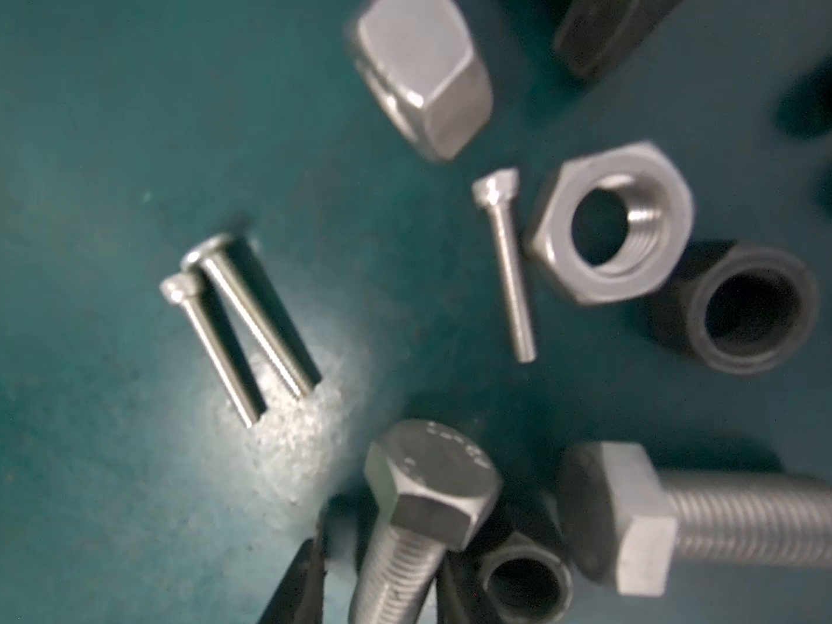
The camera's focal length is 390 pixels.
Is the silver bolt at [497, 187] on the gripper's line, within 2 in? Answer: no
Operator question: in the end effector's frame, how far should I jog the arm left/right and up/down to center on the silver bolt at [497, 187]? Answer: The alignment correction needed for the silver bolt at [497, 187] in the gripper's own frame is 1.0 in to the right and 3.1 in up.
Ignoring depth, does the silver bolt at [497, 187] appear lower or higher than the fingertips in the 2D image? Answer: In the 2D image, the silver bolt at [497, 187] appears higher than the fingertips.
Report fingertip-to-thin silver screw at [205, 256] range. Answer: 3.0 in away.
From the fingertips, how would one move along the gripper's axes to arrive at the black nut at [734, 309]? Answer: Go 2.9 in to the right, 2.2 in up and 0.4 in forward.
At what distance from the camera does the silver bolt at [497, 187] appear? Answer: Approximately 3.0 in.
